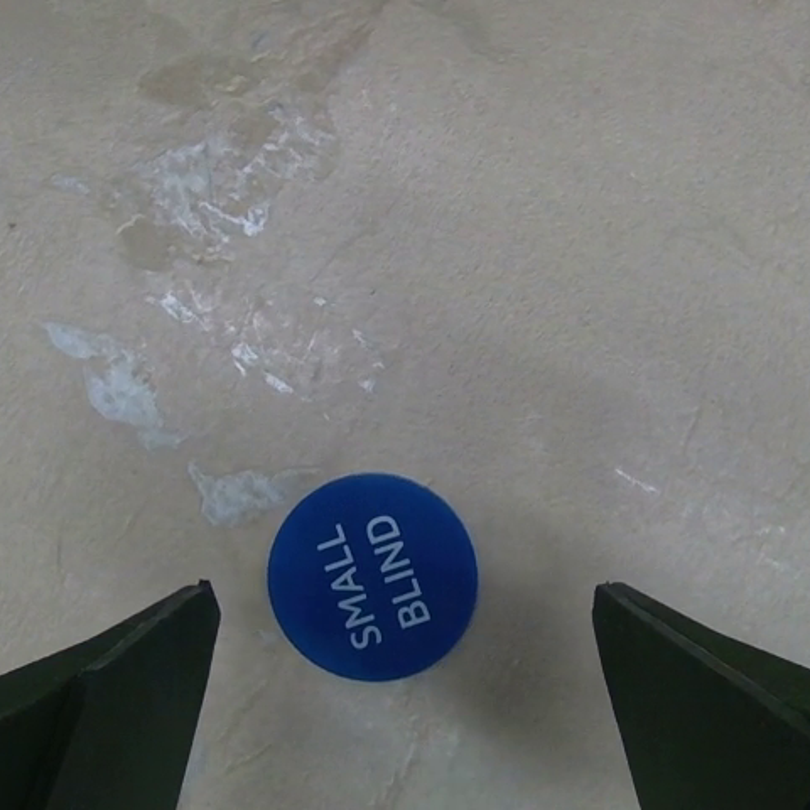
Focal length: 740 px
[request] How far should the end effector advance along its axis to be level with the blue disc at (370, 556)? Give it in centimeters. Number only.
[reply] 1.9
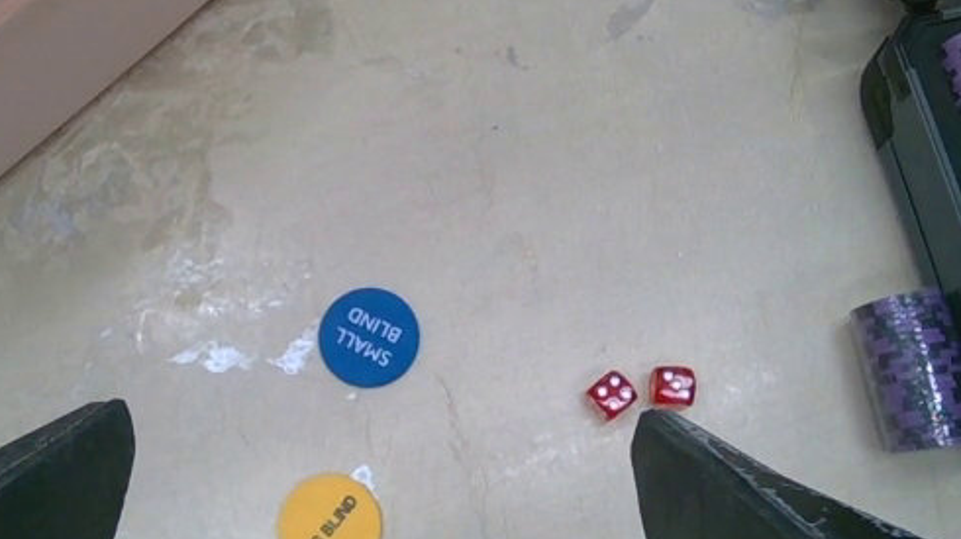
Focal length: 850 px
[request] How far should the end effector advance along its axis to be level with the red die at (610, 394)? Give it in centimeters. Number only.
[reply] 13.9
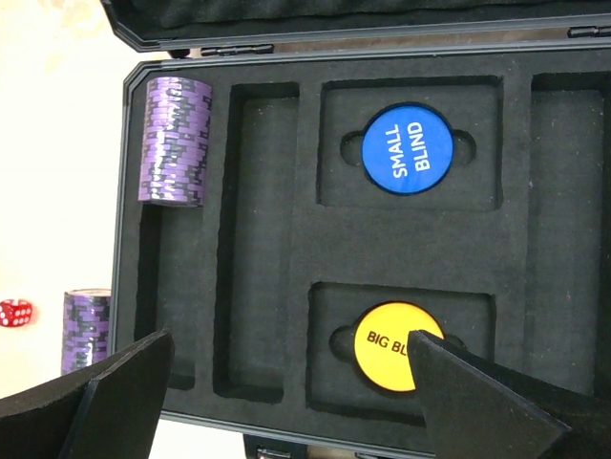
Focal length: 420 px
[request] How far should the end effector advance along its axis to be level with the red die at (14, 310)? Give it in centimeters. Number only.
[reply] 11.0
